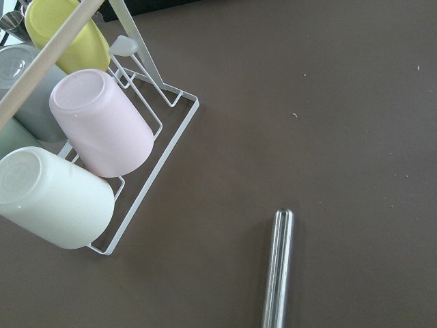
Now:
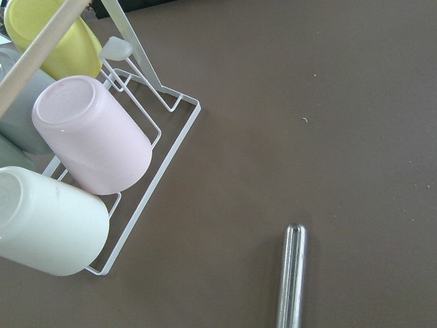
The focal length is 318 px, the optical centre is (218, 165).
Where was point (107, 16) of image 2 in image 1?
[115, 19]
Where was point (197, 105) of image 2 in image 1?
[196, 101]
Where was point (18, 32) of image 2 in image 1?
[37, 31]
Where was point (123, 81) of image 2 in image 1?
[129, 77]
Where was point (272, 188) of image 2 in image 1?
[263, 177]
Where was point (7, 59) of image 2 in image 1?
[27, 54]
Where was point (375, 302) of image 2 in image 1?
[356, 280]
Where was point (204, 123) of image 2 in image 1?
[202, 118]
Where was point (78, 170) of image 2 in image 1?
[88, 153]
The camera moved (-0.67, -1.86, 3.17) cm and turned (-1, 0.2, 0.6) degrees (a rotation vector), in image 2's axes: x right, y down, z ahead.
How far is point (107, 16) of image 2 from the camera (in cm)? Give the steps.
In image 1: (115, 19)
Lens distortion: small
Without the rotation = (115, 19) rotated by (1, -0.2, -0.6) degrees = (111, 13)
Parallax in x = 111 - 107 = 4 px, too small to triangulate
Depth ≈ 47.1 cm
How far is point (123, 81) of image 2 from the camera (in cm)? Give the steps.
In image 1: (129, 77)
Lens distortion: small
Without the rotation = (129, 77) rotated by (1, -0.2, -0.6) degrees = (126, 72)
Parallax in y = 72 - 81 = -9 px, too small to triangulate
Depth ≈ 42.5 cm
